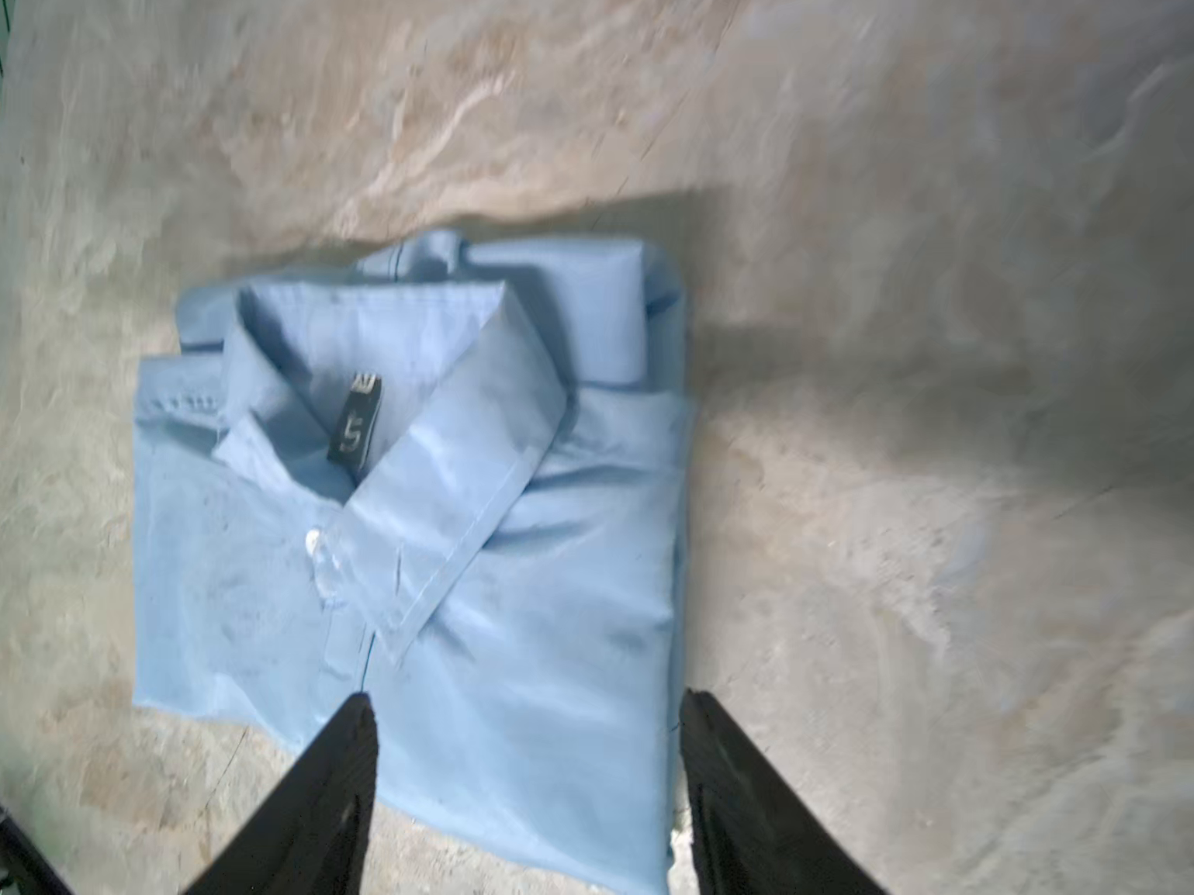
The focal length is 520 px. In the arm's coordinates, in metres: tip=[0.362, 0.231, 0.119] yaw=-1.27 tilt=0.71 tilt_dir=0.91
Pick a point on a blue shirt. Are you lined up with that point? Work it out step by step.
Blue shirt: at (465, 582)
Spot straight below the gripper: (623, 621)
Error right in the picture ≈ -0.050 m
Error up in the picture ≈ 0.009 m
Picture right, in the arm's axes = (cos(yaw), sin(yaw)) = (cos(-1.27), sin(-1.27)) = (0.296, -0.955)
Picture up, in the arm's axes = (-sin(yaw), cos(yaw)) = (0.955, 0.296)
Move = error right × picture right + error up × picture up = -0.050 × (0.296, -0.955) + 0.009 × (0.955, 0.296) = (-0.006, 0.050) m
Target = tip + move = (0.362, 0.231) + (-0.006, 0.050) = (0.356, 0.281) m
Distance to move = √((-0.006)² + 0.050²) = 0.050 m
Lined up (within 0.02 m)? 0.050 ≥ 0.02, so no
